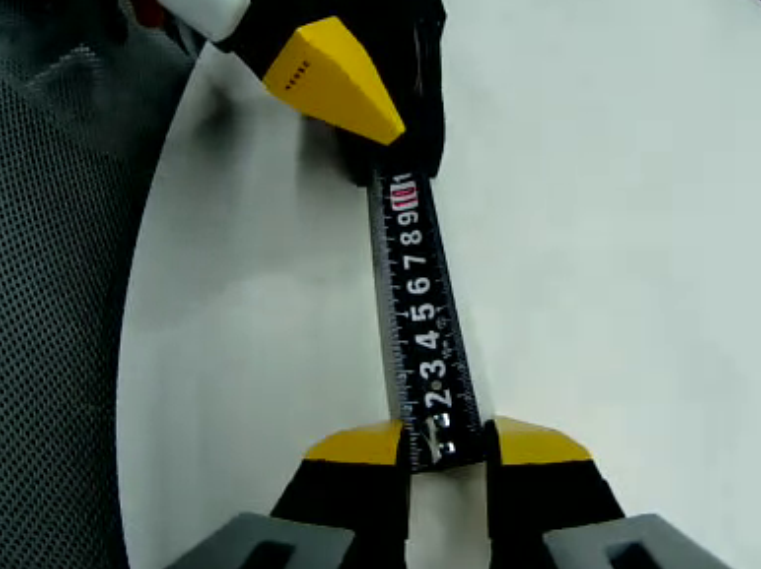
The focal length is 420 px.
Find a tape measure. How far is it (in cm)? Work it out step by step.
Location: (426, 357)
Edges: (383, 326), (457, 311)
Span in the image = sqrt((457 - 383)^2 + (326 - 311)^2) = 76 px
Physical span: about 2.4 cm
Depth = focal length * physical span / span in the image = 420 * 2.4 / 76 = 13.3 cm
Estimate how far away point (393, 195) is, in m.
0.163
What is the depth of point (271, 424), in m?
0.126
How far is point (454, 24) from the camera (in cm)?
25.4
